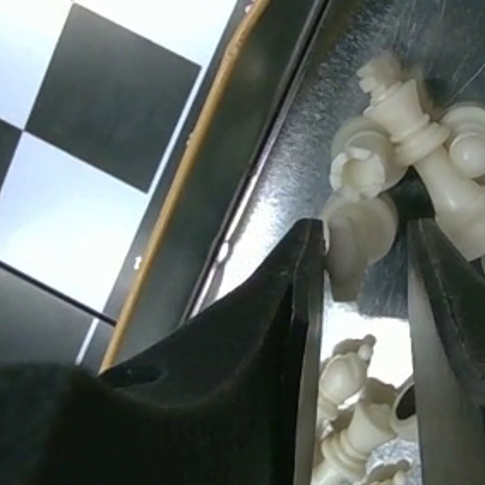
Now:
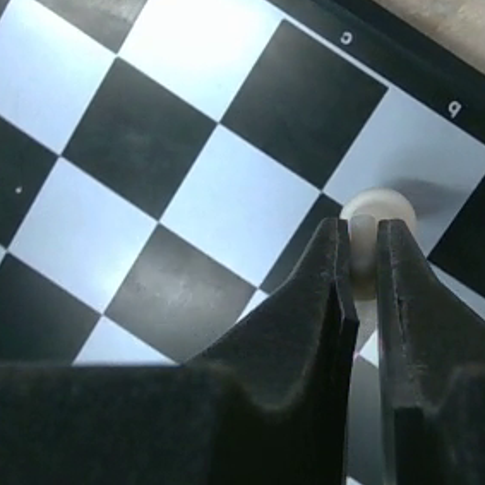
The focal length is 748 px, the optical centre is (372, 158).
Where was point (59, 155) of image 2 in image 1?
out of view
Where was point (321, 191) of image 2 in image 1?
out of view
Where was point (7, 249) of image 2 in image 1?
out of view
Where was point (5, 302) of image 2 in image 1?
out of view
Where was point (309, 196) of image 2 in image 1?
out of view
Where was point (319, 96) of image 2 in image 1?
out of view
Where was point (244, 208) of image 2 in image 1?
out of view
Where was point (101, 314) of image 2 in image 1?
out of view
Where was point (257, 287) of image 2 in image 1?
out of view
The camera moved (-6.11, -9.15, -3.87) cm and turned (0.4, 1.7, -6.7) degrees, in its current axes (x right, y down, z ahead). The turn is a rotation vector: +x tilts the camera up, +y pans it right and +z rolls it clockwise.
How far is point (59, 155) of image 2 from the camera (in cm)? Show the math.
In image 1: out of view, so can't triangulate
Depth ≈ 19.6 cm
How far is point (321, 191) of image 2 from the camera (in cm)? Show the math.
In image 1: out of view, so can't triangulate
Depth ≈ 19.0 cm
